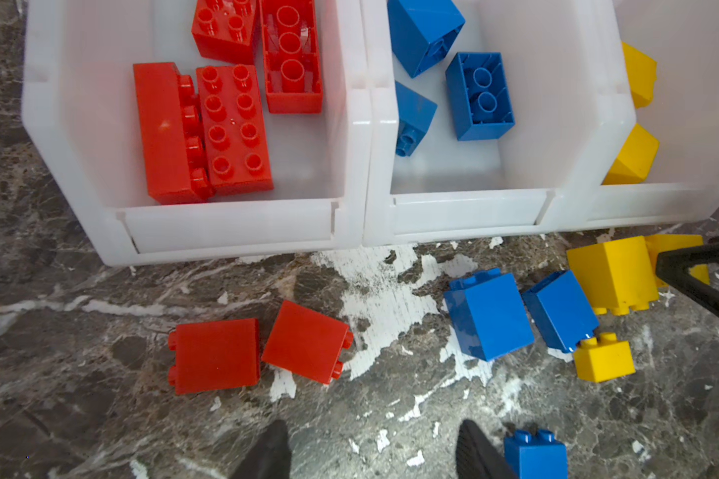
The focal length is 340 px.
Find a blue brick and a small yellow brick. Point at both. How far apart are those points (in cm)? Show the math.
Blue brick: pixel (480, 105), depth ≈ 22.3 cm
Small yellow brick: pixel (603, 357), depth ≈ 21.5 cm
Difference in the image plane ≈ 17.2 cm
Depth difference = 22.3 - 21.5 = 0.8 cm
Distance = √(difference in the image plane² + depth difference²) = √(17.2² + 0.8²) = 17.2 cm
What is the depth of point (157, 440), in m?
0.173
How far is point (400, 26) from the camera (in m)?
0.208
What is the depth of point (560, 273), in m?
0.224
